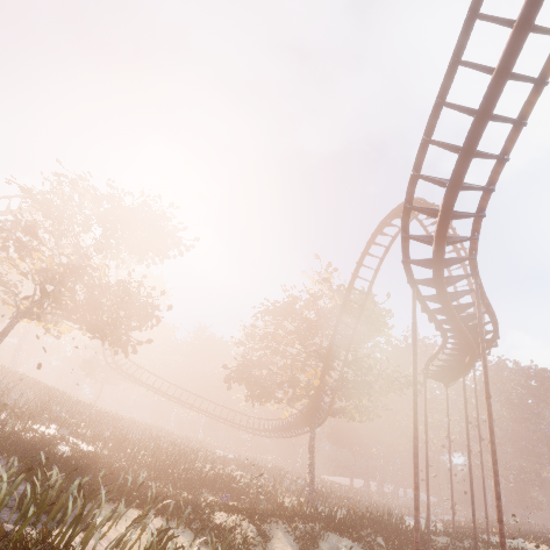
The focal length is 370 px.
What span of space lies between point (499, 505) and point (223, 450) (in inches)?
2150

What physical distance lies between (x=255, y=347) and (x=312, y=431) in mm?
9383

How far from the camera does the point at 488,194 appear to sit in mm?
10222

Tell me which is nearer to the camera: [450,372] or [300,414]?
[450,372]

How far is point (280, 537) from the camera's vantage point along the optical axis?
600 inches

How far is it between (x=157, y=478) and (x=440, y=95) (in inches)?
830

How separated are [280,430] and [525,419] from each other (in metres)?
55.0

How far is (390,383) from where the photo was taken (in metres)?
30.2

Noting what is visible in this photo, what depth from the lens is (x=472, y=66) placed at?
8622 millimetres

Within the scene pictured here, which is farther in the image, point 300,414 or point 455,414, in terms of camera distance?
point 455,414

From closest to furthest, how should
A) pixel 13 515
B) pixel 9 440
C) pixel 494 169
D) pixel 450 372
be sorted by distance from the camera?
pixel 13 515 → pixel 494 169 → pixel 9 440 → pixel 450 372

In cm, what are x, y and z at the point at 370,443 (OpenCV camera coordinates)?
(1829, 3208, 6750)

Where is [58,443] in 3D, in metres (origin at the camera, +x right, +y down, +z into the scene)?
(-11.36, 9.06, 20.48)

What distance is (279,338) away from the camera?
99.3 feet

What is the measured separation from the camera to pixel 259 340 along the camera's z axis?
31.1 meters

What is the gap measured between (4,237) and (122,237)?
6094 mm

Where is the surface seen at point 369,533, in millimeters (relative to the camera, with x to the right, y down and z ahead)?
(4520, 12282, 16717)

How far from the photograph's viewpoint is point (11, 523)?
737 centimetres

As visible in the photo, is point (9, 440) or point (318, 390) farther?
point (318, 390)

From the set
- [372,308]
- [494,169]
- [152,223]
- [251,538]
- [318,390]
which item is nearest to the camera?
[494,169]

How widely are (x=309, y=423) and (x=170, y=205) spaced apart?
833 inches

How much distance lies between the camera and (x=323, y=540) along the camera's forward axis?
599 inches

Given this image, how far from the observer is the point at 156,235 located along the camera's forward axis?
2455 centimetres
